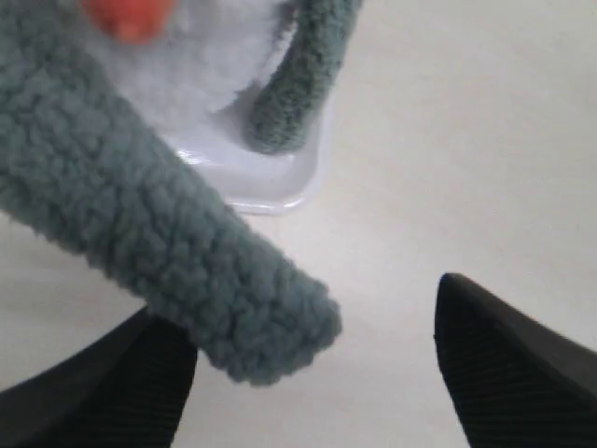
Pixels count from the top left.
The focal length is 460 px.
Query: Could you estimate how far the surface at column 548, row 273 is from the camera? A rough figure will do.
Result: About 0.35 metres
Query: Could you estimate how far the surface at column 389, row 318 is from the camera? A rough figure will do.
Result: About 0.28 metres
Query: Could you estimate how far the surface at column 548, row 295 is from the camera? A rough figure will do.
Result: About 0.35 metres
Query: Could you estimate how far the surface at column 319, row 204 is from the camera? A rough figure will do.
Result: About 0.26 metres
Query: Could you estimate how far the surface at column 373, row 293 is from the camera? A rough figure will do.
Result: About 0.27 metres
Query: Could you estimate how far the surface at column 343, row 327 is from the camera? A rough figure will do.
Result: About 0.26 metres
